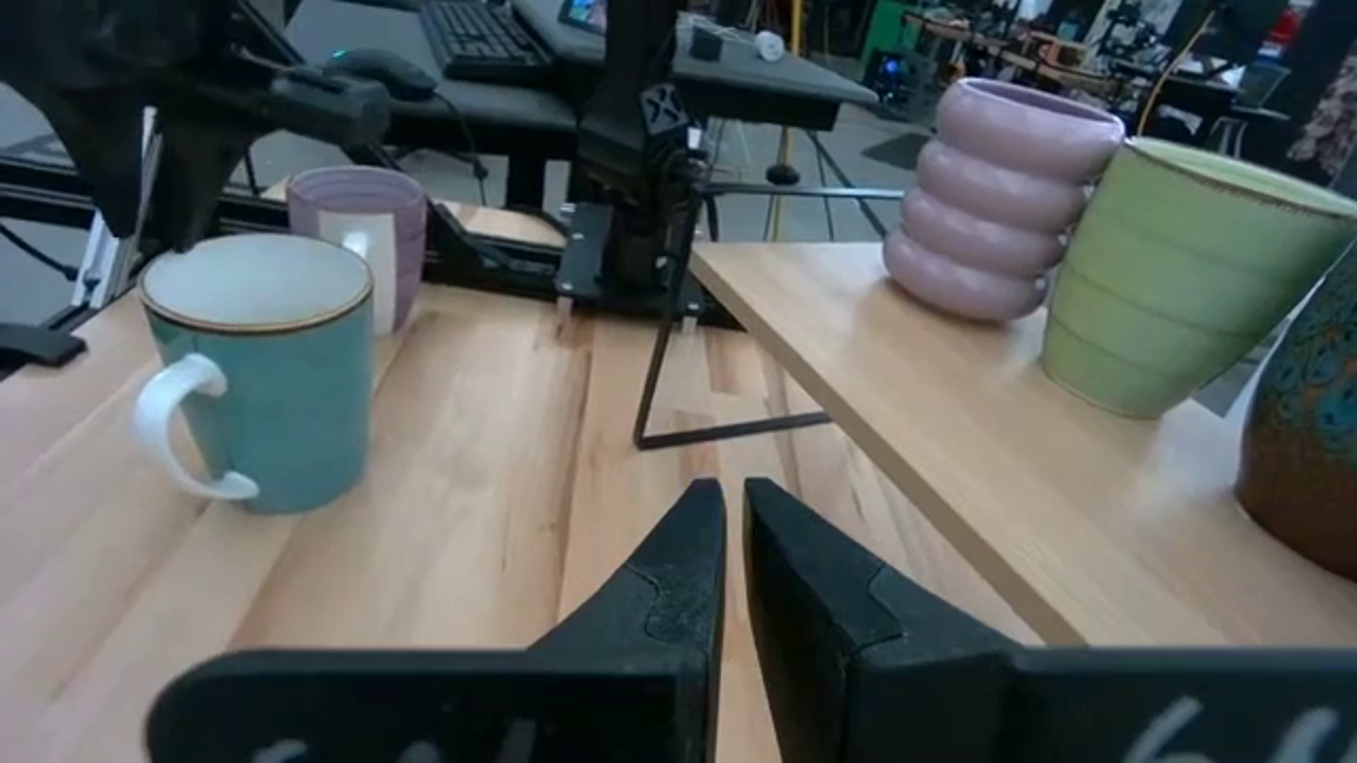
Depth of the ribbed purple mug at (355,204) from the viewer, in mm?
Approximately 464 millimetres.
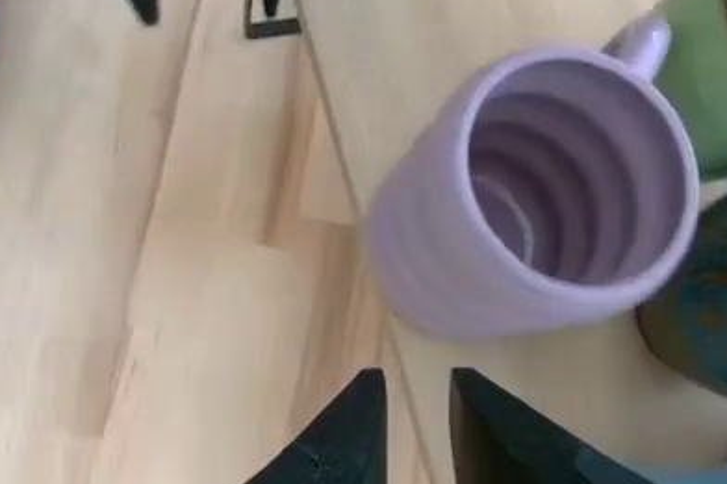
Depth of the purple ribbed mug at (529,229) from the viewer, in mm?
Approximately 252 millimetres.
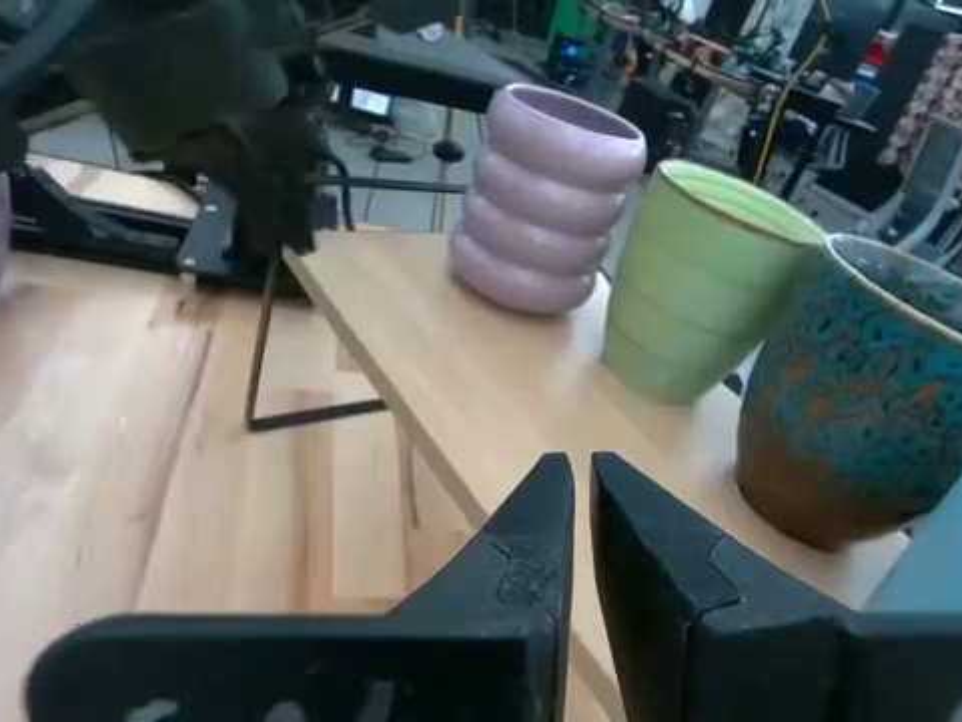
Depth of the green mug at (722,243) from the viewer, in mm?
Approximately 275 millimetres.
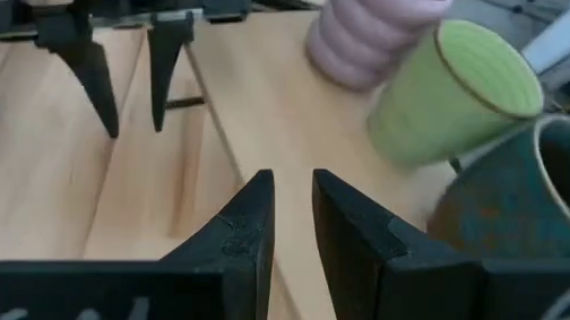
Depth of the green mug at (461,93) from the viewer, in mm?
Approximately 221 millimetres.
